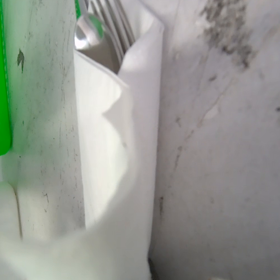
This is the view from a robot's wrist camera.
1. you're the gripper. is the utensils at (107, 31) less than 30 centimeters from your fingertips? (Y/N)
Y
